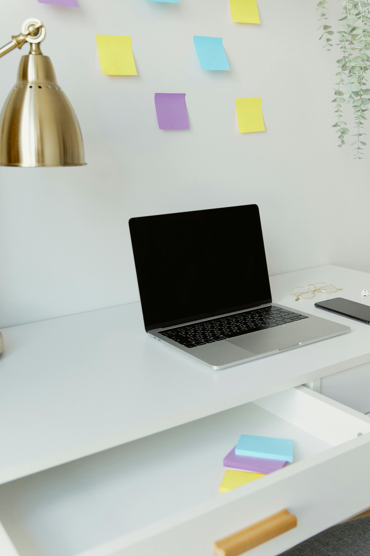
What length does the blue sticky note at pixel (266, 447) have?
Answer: 8.2 cm
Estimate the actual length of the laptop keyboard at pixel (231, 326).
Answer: 26.3 cm
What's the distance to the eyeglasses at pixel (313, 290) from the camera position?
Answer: 151.6 cm
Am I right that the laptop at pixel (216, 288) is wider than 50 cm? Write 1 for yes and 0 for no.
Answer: 0
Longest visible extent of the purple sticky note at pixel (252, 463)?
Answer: 8.6 cm
